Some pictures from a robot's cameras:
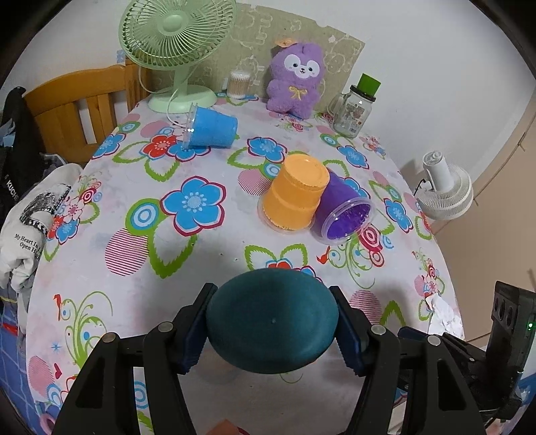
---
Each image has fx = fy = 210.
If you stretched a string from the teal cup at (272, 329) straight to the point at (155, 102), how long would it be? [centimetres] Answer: 51.7 cm.
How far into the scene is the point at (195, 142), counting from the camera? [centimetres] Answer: 28.5 cm.
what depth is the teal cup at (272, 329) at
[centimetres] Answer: 7.3 cm.
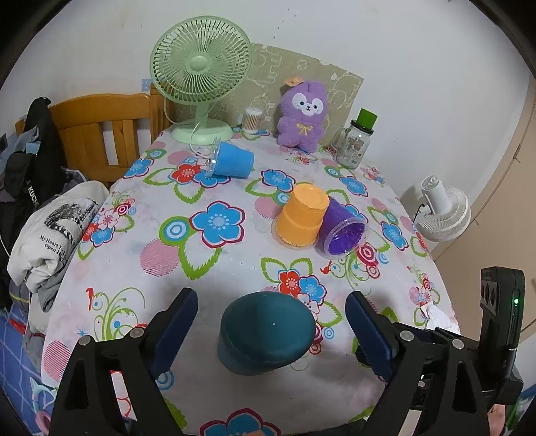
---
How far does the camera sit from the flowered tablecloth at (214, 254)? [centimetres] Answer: 27.1 cm.
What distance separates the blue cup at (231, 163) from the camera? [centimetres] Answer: 35.6 cm.
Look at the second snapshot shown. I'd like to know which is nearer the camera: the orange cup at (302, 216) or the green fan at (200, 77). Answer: The orange cup.
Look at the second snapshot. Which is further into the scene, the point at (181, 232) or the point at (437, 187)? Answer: The point at (437, 187).
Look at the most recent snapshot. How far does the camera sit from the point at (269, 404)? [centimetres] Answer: 16.0 cm.
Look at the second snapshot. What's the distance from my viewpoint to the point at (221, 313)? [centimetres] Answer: 22.0 cm.
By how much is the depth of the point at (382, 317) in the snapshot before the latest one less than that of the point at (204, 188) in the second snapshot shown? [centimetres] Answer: 13.2 cm.
